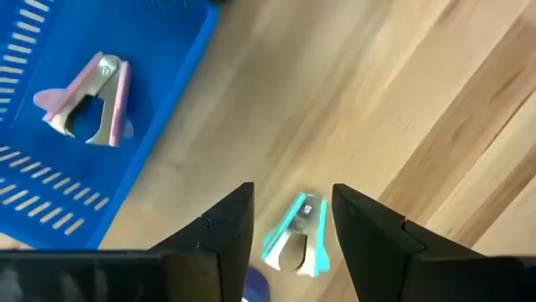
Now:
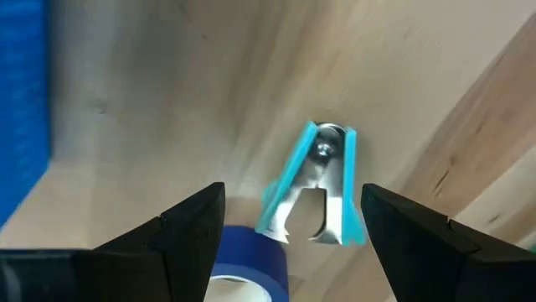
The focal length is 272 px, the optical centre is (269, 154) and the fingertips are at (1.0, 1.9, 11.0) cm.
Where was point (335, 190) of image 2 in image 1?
[312, 237]
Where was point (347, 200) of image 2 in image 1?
[318, 246]
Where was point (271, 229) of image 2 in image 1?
[270, 258]
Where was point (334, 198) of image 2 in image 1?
[310, 245]
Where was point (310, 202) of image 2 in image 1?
[295, 245]
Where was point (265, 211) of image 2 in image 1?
[266, 248]
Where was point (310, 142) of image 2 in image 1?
[300, 203]
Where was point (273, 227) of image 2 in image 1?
[271, 256]
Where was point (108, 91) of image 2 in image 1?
[185, 156]
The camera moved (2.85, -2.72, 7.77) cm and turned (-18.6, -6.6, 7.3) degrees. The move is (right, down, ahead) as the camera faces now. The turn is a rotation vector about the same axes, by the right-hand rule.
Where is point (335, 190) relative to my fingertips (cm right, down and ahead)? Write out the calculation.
Match in image 1: (312, 237)
Lens distortion: small
Without the rotation = (312, 237) rotated by (18.6, 6.6, -7.3) degrees = (347, 139)
Parallax in y = 139 - 190 = -51 px
Pixels from centre = 139 - 154 = -15 px
Depth = (focal length * move down - pixels from centre * move ahead) / parallax = (272 * (-2.72) - (-15) * 7.77) / (-51) = (-739.84 - (-116.55)) / (-51) = -623.29 / (-51) = 12.2 cm
Right of the camera = (x - centre x) * depth / focal length = (335 - 269) * 12.2 / 272 = 3.0 cm
Down from the camera = (y - centre y) * depth / focal length = (190 - 154) * 12.2 / 272 = 1.6 cm
Offset = (right, down, depth) - fingertips = (3.0, 1.6, 12.2) - (1.0, 1.9, 11.0) = (2.0, -0.3, 1.2) cm
Between the fingers? maybe
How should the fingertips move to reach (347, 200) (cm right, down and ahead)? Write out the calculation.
Match in image 1: (318, 246)
Lens distortion: small
Without the rotation = (318, 246) rotated by (18.6, 6.6, -7.3) degrees = (354, 147)
Parallax in y = 147 - 200 = -53 px
Pixels from centre = 147 - 154 = -7 px
Depth = (focal length * move down - pixels from centre * move ahead) / parallax = (272 * (-2.72) - (-7) * 7.77) / (-53) = (-739.84 - (-54.39)) / (-53) = -685.45 / (-53) = 12.9 cm
Right of the camera = (x - centre x) * depth / focal length = (347 - 269) * 12.9 / 272 = 3.7 cm
Down from the camera = (y - centre y) * depth / focal length = (200 - 154) * 12.9 / 272 = 2.2 cm
Offset = (right, down, depth) - fingertips = (3.7, 2.2, 12.9) - (1.0, 1.9, 11.0) = (2.7, 0.3, 1.9) cm
Between the fingers? no
